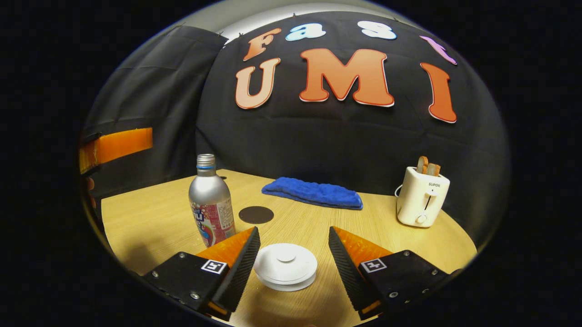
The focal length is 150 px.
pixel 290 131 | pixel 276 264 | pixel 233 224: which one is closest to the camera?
pixel 276 264

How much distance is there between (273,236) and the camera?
28.4 centimetres

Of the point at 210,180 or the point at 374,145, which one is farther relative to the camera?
the point at 374,145

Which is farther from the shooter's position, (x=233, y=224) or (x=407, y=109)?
(x=407, y=109)

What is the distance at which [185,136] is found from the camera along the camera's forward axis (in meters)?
0.845

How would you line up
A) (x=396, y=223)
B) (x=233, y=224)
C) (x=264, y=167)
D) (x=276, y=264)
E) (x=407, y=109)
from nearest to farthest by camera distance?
(x=276, y=264) < (x=233, y=224) < (x=396, y=223) < (x=407, y=109) < (x=264, y=167)

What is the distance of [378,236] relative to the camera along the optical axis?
0.264m

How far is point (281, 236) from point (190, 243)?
0.206 metres

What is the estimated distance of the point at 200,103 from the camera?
90.0 cm

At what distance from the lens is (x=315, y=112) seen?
0.546 m

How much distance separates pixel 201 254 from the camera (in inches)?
3.00

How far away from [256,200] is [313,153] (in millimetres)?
310

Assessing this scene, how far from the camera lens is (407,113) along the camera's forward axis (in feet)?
1.198

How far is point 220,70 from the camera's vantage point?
78.0cm

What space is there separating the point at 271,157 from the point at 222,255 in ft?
2.037

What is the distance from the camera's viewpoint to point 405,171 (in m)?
0.437

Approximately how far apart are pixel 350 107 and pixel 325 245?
1.686 feet

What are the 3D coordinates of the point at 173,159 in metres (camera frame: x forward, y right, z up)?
(0.750, -0.828, 0.063)

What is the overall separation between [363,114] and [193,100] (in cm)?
116.8

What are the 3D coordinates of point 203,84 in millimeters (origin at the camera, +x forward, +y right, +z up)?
(864, -753, 795)

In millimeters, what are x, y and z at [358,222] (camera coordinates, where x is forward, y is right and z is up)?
(340, 178, -172)

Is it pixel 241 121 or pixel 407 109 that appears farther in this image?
pixel 241 121

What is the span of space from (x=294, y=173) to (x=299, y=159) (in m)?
0.082
